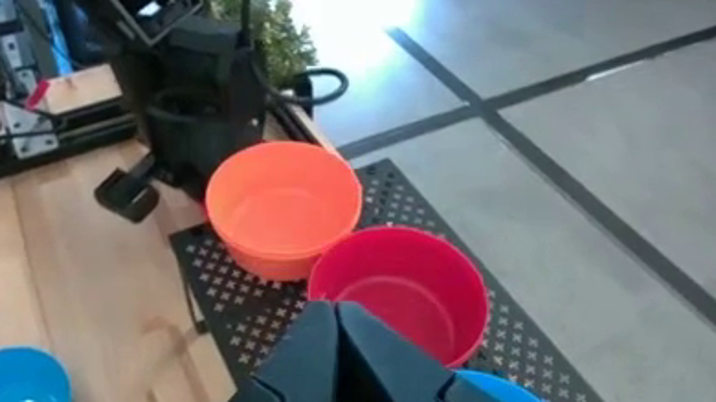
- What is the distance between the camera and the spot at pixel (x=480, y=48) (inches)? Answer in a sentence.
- From the viewpoint of this photo, the spot at pixel (x=480, y=48) is 102.6 inches away.
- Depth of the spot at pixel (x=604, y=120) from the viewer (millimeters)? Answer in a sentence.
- The spot at pixel (x=604, y=120) is at a depth of 2293 millimeters.
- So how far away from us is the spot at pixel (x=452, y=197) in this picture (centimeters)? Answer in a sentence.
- From where the picture was taken, the spot at pixel (x=452, y=197) is about 195.5 centimeters away.
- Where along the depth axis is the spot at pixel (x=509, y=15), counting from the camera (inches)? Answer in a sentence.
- The spot at pixel (x=509, y=15) lies at roughly 110.9 inches from the camera.
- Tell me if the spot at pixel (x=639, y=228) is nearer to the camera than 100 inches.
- Yep.
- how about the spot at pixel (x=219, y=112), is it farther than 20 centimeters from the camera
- Yep.
